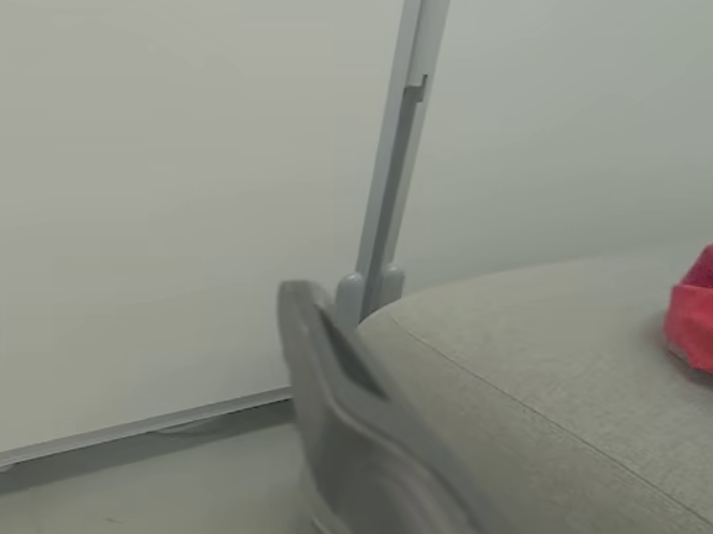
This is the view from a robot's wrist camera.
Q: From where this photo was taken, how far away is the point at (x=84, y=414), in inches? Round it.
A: roughly 32 in
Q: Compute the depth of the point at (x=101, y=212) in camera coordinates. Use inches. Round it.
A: roughly 28 in
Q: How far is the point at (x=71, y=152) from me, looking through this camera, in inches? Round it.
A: roughly 26 in
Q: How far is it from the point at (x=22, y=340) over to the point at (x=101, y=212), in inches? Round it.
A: roughly 6 in
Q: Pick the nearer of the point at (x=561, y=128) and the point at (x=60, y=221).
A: the point at (x=60, y=221)
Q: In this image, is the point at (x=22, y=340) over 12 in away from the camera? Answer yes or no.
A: yes
